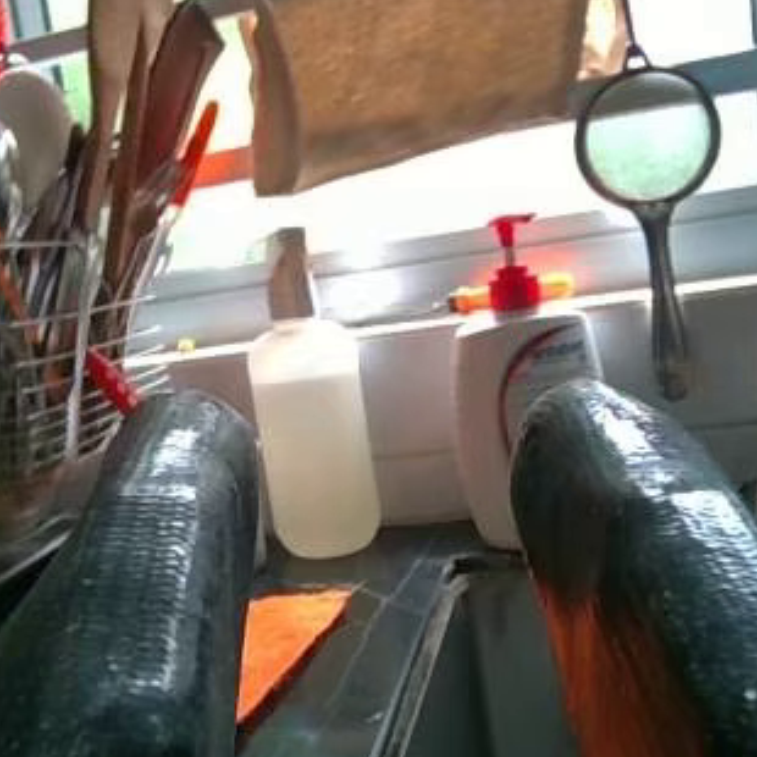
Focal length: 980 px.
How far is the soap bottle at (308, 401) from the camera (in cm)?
59.4
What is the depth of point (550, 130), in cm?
59.2
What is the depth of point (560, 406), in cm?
9.5
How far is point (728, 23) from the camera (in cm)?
60.1
